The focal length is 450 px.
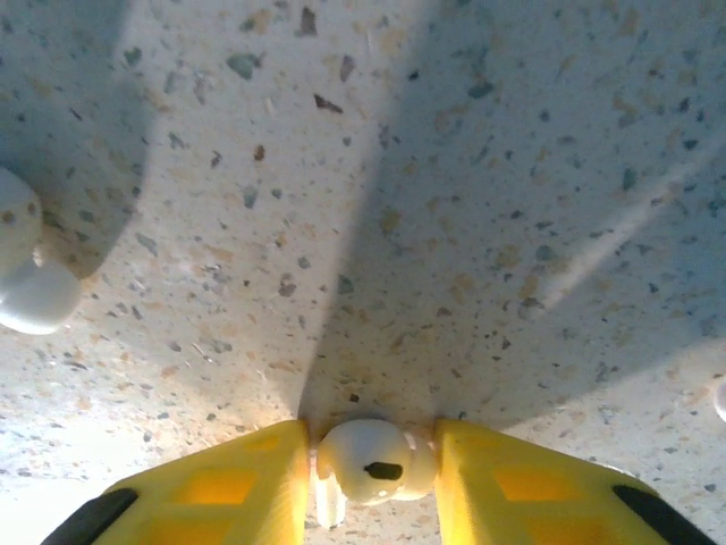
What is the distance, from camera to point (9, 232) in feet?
0.200

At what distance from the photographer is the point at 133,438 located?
0.095 metres

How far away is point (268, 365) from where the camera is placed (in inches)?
3.30

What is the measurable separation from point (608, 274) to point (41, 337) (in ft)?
0.333

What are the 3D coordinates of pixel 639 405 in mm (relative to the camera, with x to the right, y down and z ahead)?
(54, 25, 87)

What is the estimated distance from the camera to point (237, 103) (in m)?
0.061

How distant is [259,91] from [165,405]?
65 mm

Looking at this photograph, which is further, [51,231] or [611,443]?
[611,443]

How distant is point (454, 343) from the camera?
3.17 inches

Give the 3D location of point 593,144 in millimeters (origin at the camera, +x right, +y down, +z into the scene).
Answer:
(33, -19, 63)

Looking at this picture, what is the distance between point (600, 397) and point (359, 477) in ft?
0.162

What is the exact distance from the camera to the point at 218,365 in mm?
84

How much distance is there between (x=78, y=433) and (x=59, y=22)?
0.260ft

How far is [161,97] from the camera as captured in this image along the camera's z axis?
0.061 m

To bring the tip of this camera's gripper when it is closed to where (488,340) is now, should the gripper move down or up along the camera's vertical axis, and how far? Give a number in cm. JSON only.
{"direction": "up", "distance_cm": 2.3}

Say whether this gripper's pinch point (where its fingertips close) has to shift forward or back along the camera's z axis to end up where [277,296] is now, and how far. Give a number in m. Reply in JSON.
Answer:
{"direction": "back", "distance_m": 0.017}

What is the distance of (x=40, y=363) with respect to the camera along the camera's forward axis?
85 mm

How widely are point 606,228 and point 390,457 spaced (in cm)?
5.4

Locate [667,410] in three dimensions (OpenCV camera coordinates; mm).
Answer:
(60, 27, 88)

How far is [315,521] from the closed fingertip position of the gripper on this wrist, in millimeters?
32

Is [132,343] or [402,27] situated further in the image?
[132,343]

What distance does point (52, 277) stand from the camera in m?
0.069

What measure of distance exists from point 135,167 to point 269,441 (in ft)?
0.166

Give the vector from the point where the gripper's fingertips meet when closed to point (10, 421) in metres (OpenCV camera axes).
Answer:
(-0.076, -0.004, 0.000)
